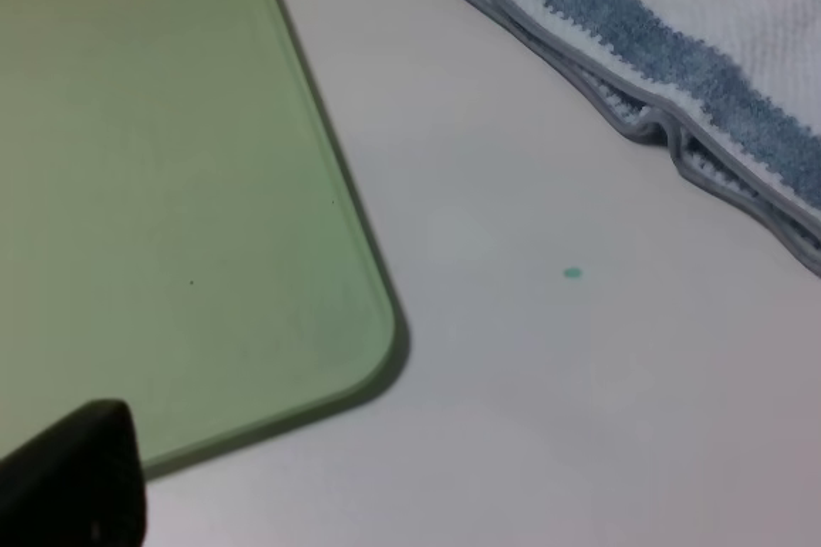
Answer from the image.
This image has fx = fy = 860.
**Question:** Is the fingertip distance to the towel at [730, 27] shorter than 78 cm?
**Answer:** Yes

